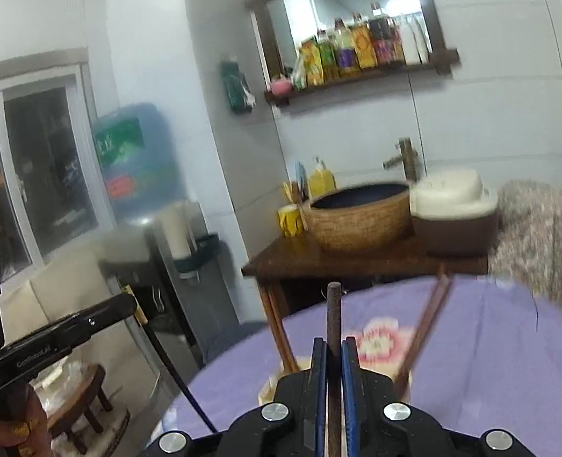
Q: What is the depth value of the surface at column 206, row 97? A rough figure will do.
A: Approximately 41 inches
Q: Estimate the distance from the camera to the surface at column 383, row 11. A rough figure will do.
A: Approximately 38 inches
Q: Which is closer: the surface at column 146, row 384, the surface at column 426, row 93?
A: The surface at column 426, row 93
